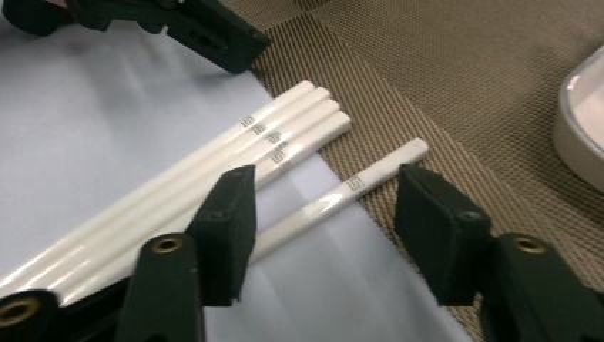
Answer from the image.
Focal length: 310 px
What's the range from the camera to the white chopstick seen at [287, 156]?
around 117 mm
